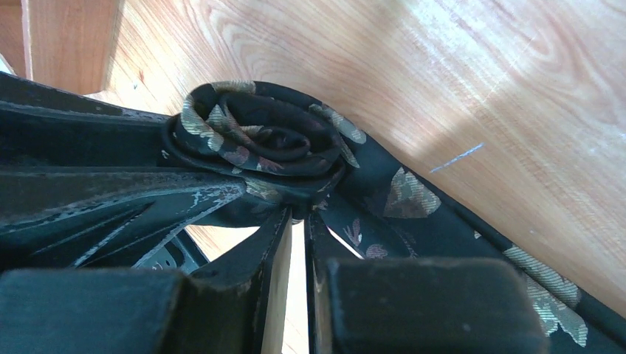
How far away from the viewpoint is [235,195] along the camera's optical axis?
4.83 inches

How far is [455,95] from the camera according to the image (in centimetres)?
11.4

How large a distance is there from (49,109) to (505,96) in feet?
0.47

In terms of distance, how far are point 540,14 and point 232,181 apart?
0.11 meters

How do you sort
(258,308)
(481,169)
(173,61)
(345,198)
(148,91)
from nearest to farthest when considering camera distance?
(258,308) < (481,169) < (345,198) < (173,61) < (148,91)

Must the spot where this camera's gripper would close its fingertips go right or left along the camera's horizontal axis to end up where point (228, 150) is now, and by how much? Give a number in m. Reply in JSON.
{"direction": "left", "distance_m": 0.020}

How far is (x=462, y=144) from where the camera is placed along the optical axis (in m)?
0.12

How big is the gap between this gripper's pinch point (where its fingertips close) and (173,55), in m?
0.13

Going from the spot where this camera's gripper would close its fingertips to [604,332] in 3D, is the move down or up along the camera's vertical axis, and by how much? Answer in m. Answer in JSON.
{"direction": "down", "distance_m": 0.037}

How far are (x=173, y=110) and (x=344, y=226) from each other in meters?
0.14

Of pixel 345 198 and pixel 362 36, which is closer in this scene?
pixel 362 36

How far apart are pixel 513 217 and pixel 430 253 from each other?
3.4cm

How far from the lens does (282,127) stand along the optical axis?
0.12 meters

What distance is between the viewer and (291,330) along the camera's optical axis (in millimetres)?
236

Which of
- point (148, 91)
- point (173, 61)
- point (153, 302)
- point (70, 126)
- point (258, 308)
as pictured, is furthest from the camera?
point (148, 91)

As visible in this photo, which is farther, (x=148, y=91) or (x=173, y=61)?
(x=148, y=91)

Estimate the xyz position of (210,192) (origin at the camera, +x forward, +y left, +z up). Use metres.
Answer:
(0.113, 0.035, -0.006)

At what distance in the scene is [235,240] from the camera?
23.3cm

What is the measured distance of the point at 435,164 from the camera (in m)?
0.13

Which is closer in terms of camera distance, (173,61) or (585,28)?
(585,28)

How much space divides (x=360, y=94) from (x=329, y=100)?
16 millimetres

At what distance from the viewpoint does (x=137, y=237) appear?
110 millimetres

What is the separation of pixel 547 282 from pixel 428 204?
1.97 inches

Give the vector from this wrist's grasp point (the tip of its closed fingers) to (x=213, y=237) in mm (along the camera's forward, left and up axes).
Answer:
(99, 69, -31)

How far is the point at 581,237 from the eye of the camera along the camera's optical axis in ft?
0.35

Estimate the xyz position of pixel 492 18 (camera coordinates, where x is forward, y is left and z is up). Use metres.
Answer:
(0.100, -0.058, 0.050)

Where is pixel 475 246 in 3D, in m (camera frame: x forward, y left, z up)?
(0.122, -0.064, -0.028)
